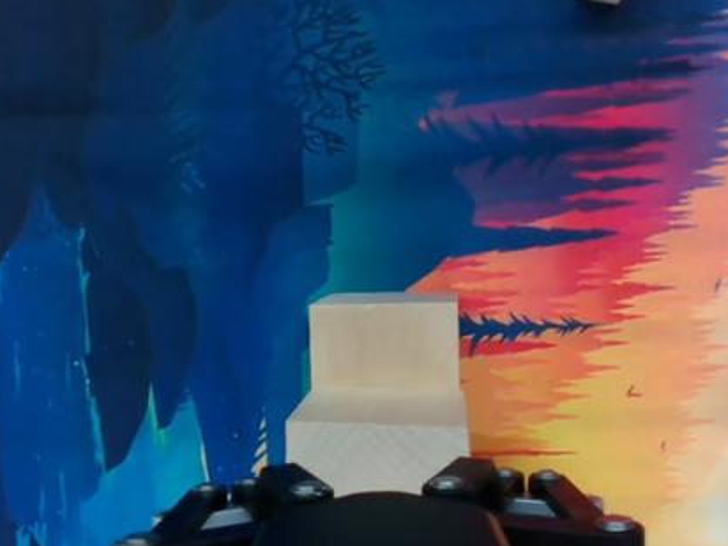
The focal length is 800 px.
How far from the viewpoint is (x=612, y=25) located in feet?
1.163

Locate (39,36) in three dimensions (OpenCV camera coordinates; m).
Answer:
(-0.153, -0.112, 0.383)

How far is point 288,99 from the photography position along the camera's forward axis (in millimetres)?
371

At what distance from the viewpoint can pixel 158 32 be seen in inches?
14.82

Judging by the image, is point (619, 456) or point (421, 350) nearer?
point (421, 350)

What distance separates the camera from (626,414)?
363 millimetres

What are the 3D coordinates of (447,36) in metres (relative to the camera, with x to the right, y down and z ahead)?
(0.038, -0.108, 0.362)

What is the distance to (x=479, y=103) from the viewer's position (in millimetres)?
362

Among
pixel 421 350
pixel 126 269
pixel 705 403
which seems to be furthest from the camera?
pixel 126 269

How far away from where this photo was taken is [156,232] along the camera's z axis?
38.2cm

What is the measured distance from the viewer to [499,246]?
36.5cm

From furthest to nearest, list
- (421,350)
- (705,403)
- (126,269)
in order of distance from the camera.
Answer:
(126,269), (705,403), (421,350)

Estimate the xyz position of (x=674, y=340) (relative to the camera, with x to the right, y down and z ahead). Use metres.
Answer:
(0.140, 0.030, 0.359)

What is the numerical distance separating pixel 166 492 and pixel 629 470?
0.219 meters

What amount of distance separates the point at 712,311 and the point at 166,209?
256 mm

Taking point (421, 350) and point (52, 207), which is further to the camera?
point (52, 207)

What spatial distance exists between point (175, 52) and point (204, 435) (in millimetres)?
182

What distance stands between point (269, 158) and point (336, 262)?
5.8cm

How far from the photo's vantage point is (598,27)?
35.5 centimetres

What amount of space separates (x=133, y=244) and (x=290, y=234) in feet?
0.249

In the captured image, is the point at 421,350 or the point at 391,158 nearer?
the point at 421,350

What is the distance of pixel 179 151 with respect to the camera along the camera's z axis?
1.241 ft

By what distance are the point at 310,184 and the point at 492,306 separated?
0.334 ft
